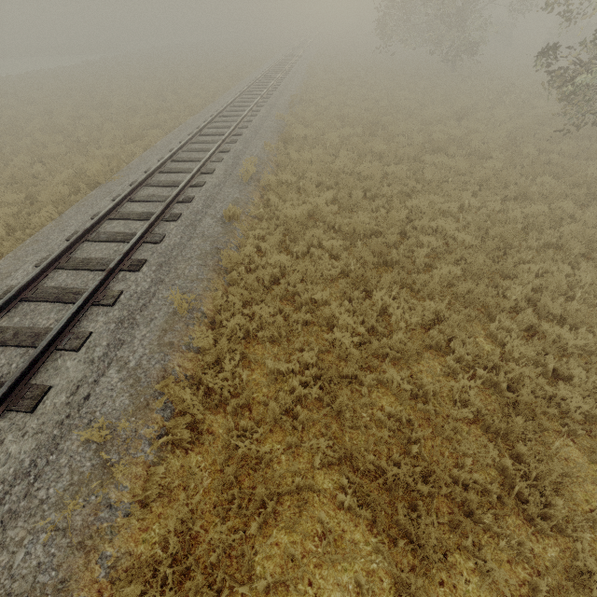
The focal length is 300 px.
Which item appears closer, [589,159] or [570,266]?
[570,266]

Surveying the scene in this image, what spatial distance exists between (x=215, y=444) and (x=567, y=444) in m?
5.36

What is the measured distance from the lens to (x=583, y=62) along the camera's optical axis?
35.3 feet

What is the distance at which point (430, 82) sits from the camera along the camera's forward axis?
2148cm

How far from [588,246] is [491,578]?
800 centimetres

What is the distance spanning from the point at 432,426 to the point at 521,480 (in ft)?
3.96

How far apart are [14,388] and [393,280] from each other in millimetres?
6984

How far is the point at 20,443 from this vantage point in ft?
13.3

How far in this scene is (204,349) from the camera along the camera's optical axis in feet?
18.3

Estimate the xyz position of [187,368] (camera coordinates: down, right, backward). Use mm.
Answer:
(1248, -1959, -5289)

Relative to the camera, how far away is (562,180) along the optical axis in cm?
985

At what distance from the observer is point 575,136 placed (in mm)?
12727

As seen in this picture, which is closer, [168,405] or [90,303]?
[168,405]

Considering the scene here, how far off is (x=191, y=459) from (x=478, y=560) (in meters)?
3.82

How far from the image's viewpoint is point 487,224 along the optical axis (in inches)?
318

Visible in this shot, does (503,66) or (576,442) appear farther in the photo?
(503,66)

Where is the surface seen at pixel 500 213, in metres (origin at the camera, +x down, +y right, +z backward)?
(-2.67, 6.32, -9.34)

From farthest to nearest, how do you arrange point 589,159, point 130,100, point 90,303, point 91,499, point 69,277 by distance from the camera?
1. point 130,100
2. point 589,159
3. point 69,277
4. point 90,303
5. point 91,499

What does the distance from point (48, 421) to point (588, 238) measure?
11.6 metres

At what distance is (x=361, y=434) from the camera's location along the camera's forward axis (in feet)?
15.4

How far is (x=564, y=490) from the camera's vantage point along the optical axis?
3756 mm

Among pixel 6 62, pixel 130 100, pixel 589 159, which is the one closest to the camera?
pixel 589 159
